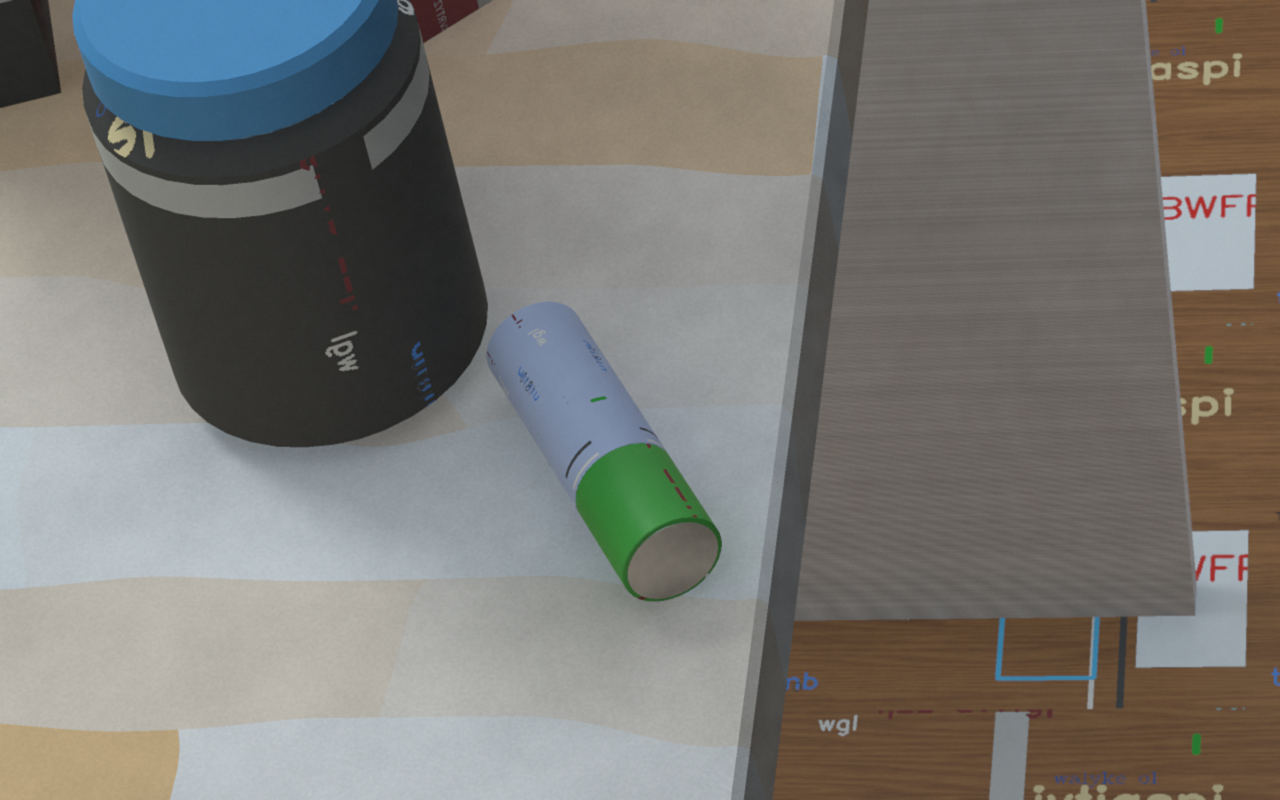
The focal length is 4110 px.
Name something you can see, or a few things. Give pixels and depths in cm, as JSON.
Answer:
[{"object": "battery", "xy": [603, 452], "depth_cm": 79.5}]

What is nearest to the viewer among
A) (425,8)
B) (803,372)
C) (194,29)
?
(194,29)

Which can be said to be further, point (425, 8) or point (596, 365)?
point (425, 8)

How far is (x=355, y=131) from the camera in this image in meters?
0.780

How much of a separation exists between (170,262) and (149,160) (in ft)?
0.089

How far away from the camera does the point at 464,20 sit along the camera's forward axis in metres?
0.926

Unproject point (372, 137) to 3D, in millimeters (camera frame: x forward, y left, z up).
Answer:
(784, 51, 50)

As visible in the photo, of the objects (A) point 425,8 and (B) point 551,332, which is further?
(A) point 425,8

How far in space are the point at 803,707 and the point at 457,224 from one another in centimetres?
116.3

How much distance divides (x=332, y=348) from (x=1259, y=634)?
1204 mm

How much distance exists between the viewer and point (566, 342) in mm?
818

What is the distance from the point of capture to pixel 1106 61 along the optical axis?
1721 mm

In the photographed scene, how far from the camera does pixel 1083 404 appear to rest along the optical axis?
187.2 centimetres

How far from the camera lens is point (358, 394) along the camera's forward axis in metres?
0.821

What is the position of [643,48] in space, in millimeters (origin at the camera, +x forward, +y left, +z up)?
(909, -1, 78)

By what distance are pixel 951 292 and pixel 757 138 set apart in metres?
0.954

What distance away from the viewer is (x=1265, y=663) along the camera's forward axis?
1941mm

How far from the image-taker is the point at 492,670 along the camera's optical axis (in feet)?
2.586
